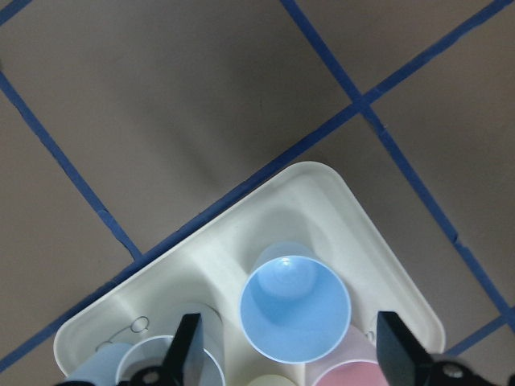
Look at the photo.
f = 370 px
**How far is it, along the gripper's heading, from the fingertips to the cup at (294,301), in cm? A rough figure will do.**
17 cm ahead.

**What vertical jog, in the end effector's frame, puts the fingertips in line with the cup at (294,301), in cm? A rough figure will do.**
You'd move 6 cm down.

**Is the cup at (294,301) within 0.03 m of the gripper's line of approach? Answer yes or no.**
no

